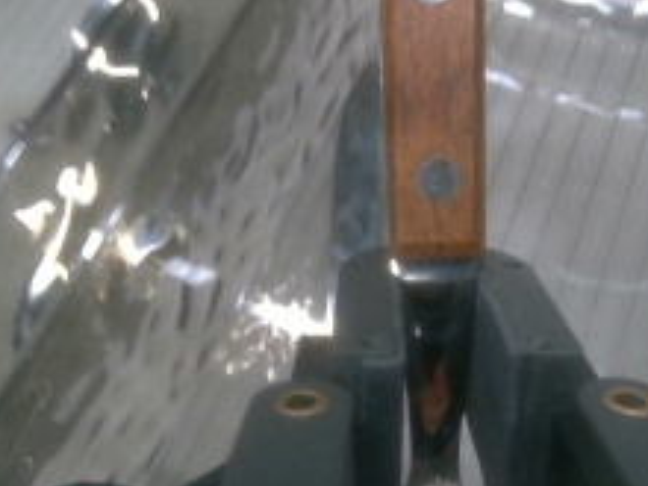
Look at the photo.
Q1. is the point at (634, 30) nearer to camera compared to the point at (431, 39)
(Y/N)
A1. N.

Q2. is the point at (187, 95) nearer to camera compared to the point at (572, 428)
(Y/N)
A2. N.

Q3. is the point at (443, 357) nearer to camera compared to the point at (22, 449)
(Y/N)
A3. Y.

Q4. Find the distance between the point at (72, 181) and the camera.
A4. ~160mm.

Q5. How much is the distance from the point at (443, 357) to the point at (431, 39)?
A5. ~45mm.

